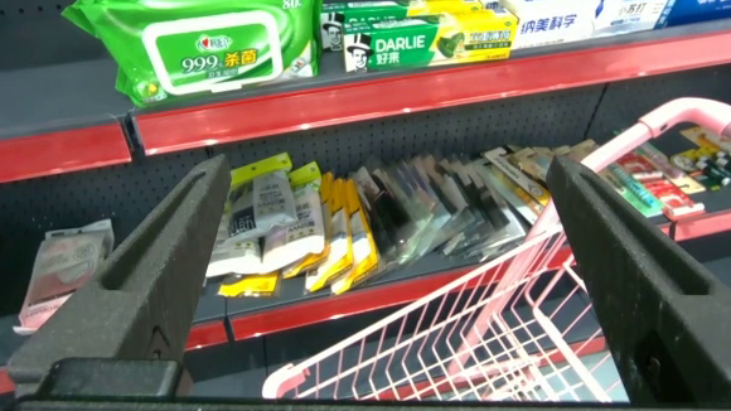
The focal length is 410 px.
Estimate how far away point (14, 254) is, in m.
0.79
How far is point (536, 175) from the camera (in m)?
0.88
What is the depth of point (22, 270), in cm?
77.0
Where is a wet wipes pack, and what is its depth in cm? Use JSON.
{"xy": [209, 33], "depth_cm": 35.5}
